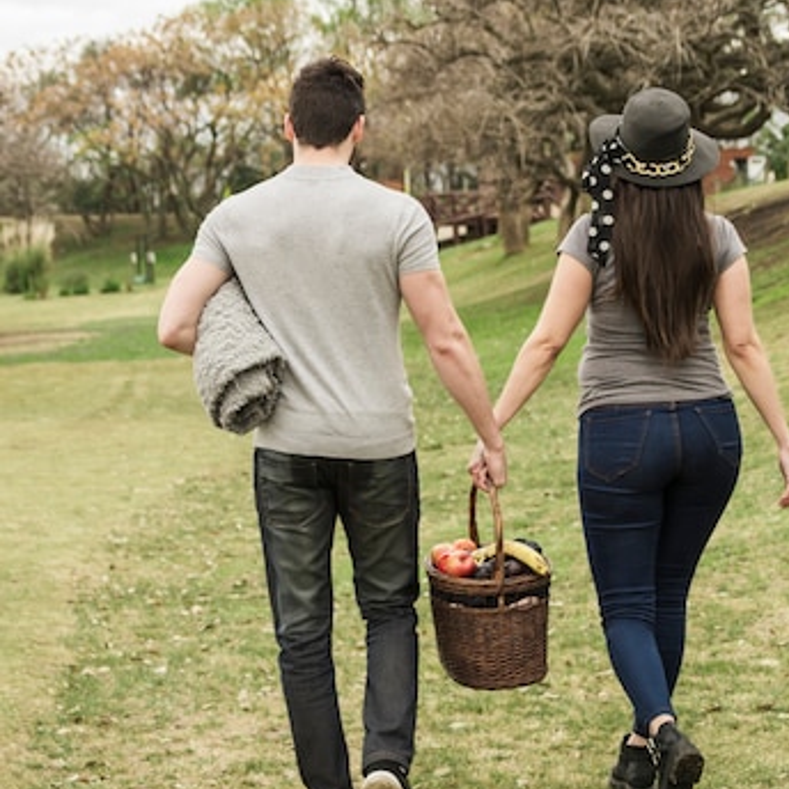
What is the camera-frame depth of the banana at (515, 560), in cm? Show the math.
Edge pixels: (477, 565), (548, 562)
Physical span across the view ≈ 21.0 cm
Span in pixels = √((548 − 477)² + (565 − 562)²) = 71 px
Focal length ≈ 1630 px
Distance = focal length × physical span ÷ span in pixels = 1630 × 21.0 ÷ 71 = 482.1 cm
